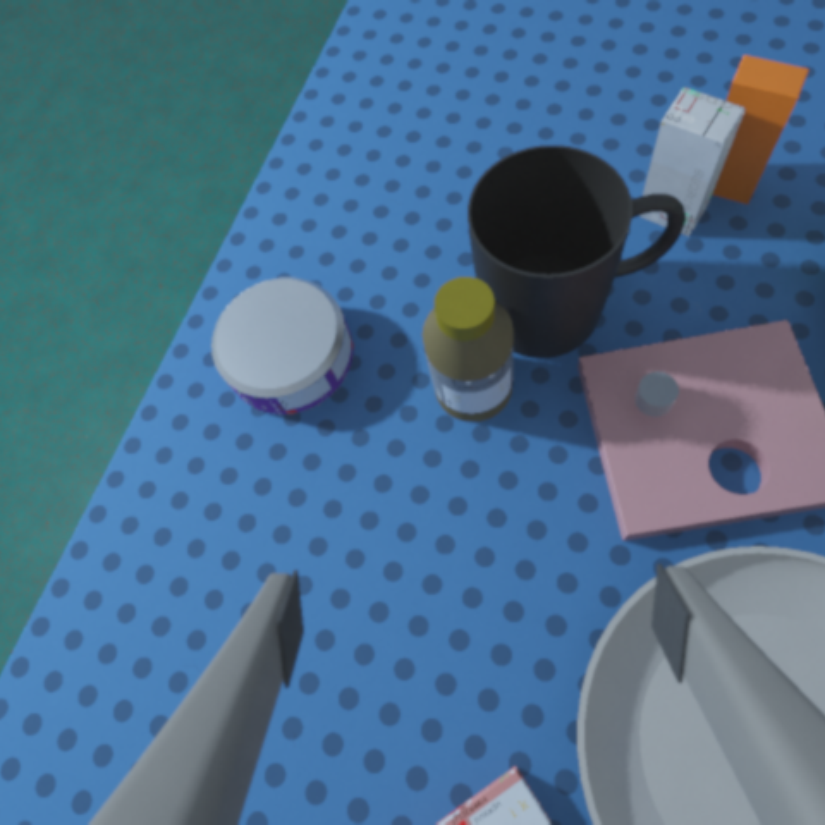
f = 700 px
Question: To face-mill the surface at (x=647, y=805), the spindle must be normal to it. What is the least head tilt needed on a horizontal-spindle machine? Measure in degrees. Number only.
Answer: 76

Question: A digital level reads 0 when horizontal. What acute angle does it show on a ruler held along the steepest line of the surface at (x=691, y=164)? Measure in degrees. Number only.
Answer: 90

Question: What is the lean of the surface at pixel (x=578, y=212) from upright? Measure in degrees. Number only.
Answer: 3

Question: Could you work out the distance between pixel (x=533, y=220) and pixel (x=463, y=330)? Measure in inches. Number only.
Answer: 5.1

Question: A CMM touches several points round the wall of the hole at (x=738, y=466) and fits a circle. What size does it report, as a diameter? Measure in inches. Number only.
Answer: 1.3

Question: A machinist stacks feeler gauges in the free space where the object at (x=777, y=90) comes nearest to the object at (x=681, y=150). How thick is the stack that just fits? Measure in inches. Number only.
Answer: 0.3

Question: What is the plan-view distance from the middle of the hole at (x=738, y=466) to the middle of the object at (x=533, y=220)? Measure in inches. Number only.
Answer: 6.1

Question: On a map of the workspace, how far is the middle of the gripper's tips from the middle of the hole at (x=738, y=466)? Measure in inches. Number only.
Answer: 6.7

